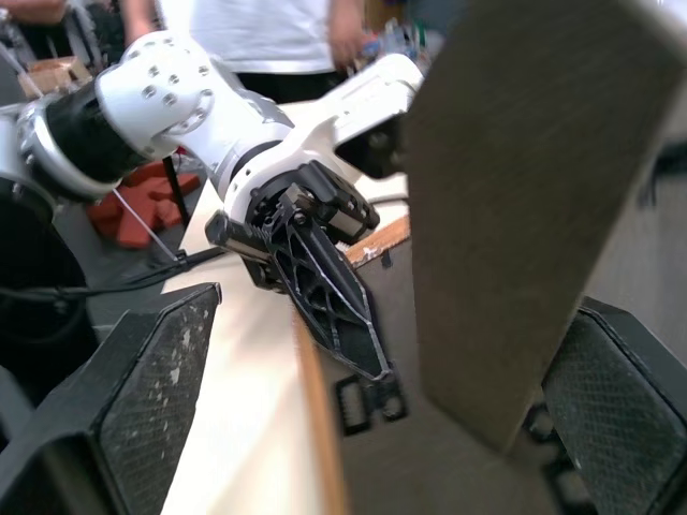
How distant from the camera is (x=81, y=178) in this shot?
25.6cm

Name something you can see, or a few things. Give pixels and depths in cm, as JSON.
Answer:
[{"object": "easel leg", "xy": [525, 204], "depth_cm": 6.3}]

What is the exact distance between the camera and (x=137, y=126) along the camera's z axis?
0.778ft

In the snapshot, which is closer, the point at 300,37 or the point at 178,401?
the point at 178,401

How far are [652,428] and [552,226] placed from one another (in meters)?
0.032

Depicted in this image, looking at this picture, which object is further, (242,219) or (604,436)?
(242,219)

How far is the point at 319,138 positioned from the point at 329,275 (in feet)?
0.233

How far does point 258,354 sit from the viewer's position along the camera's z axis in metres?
0.269

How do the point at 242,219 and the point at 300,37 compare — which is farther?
the point at 300,37

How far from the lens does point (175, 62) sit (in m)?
0.229

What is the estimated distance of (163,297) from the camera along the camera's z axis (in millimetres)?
87

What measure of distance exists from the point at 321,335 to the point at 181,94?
165 mm

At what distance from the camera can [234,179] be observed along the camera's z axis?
7.96 inches

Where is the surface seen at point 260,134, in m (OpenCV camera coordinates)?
(-0.043, -0.067, 0.233)

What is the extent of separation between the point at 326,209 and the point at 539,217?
124 millimetres

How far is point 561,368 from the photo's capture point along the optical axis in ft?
0.258

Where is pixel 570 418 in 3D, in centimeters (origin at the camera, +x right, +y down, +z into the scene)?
(4.3, 3.0, 7.7)

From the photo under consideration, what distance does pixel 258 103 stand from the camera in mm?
248
